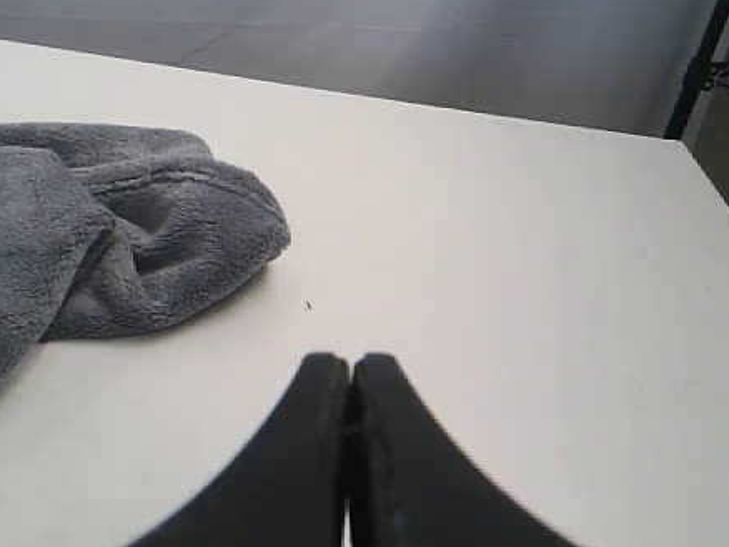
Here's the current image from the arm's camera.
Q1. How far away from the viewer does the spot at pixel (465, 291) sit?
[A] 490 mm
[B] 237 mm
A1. A

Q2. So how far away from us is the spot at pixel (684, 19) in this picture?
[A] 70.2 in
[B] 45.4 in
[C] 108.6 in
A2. B

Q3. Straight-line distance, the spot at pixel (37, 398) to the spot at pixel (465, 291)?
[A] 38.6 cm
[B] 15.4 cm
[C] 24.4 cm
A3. C

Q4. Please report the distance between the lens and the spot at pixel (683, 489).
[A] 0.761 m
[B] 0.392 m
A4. B

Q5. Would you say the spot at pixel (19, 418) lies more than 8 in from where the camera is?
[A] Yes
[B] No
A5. A

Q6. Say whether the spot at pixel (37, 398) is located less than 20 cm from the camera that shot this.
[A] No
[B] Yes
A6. A

